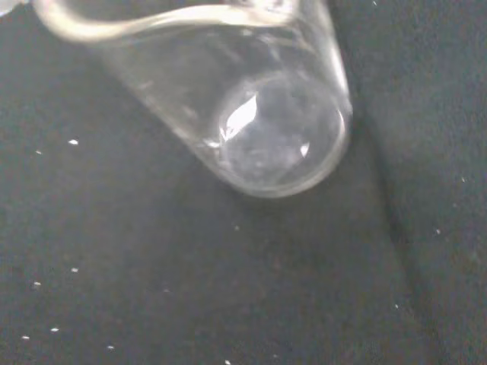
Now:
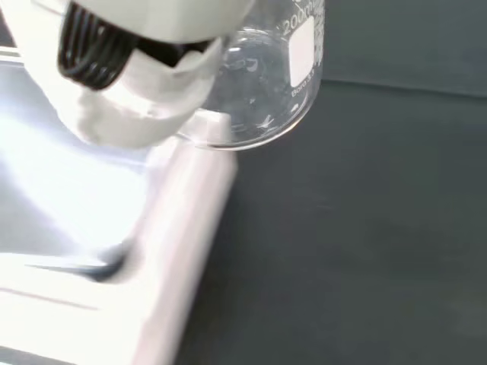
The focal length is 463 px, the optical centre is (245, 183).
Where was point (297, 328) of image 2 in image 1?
out of view
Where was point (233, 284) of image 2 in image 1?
out of view
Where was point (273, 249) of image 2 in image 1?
out of view
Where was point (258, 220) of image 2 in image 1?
out of view
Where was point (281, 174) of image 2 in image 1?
out of view
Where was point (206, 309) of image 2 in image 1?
out of view
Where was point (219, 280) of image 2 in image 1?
out of view
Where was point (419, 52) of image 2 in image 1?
out of view
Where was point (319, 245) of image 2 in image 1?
out of view
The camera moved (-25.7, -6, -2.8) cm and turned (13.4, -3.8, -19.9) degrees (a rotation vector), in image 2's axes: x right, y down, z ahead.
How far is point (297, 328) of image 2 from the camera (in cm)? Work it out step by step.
In image 1: out of view, so can't triangulate
Estimated depth ≈ 25.4 cm
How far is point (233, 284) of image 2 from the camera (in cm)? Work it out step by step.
In image 1: out of view, so can't triangulate
Estimated depth ≈ 27.4 cm
